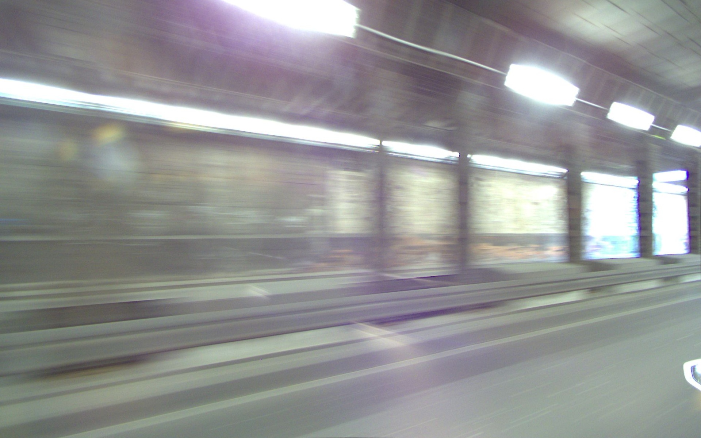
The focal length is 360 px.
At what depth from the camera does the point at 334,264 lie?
1159 cm

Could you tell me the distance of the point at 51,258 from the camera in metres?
8.02

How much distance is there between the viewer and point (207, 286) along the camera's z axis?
30.1ft

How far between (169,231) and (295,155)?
410cm

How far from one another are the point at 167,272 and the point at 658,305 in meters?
11.1

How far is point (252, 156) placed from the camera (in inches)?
407

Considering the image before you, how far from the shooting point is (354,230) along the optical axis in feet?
40.1

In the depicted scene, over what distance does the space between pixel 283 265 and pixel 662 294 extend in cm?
945

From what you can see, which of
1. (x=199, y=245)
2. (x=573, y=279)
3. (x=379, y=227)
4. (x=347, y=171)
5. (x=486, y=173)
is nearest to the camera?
(x=379, y=227)

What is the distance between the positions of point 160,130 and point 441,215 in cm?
1008

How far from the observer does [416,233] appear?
13504 millimetres

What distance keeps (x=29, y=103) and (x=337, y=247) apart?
8.32 meters

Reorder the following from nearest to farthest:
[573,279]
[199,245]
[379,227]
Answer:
[379,227]
[573,279]
[199,245]

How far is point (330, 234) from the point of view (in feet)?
38.2

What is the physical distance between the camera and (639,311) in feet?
22.4

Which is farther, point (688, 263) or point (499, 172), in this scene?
point (499, 172)

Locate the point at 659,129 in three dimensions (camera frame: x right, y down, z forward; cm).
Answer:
(837, -241, 982)

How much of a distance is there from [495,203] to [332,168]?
8172 mm

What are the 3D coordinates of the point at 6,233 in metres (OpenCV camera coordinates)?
(-6.53, 0.21, 6.77)

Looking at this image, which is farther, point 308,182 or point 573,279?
point 308,182

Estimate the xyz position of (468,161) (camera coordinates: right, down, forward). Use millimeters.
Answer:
(1922, -959, 5969)

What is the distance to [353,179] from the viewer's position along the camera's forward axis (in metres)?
12.2

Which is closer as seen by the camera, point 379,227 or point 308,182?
point 379,227
